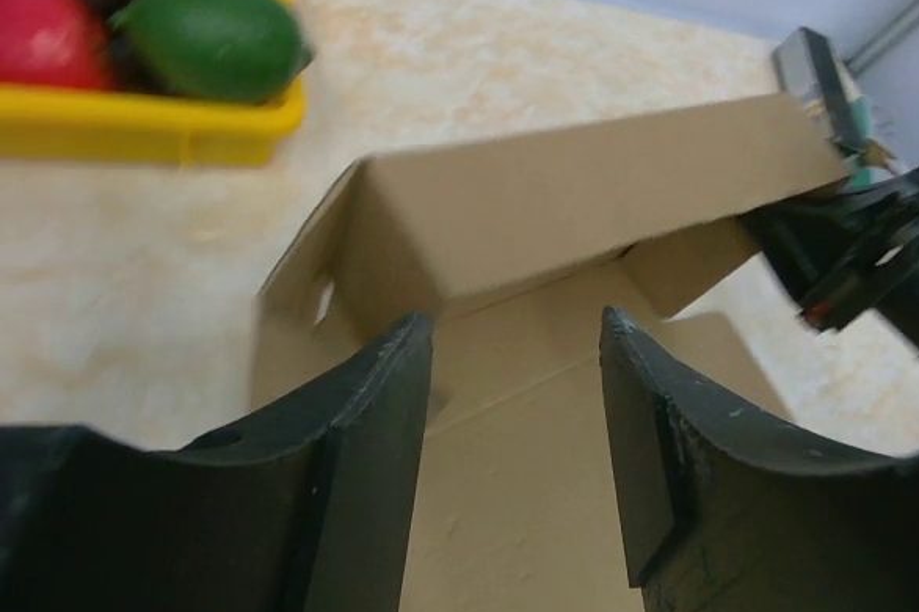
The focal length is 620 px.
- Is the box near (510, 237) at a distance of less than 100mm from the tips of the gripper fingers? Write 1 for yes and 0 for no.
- 1
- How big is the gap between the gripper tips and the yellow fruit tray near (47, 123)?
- Roughly 11.6in.
